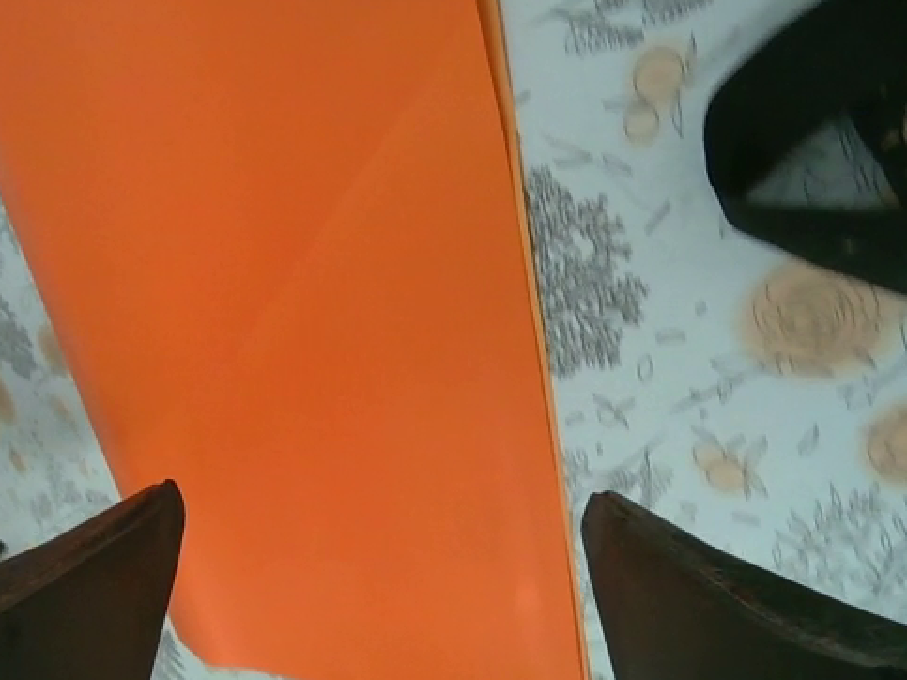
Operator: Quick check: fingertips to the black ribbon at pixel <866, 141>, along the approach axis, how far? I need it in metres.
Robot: 0.06 metres
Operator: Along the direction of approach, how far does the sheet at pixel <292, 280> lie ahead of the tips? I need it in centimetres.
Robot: 13 centimetres
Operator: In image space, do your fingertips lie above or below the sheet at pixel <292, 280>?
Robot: Below
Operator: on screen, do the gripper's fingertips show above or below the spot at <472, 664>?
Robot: Above
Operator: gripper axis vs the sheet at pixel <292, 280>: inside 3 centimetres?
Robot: No
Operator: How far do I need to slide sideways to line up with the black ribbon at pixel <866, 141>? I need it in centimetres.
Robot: 10 centimetres right
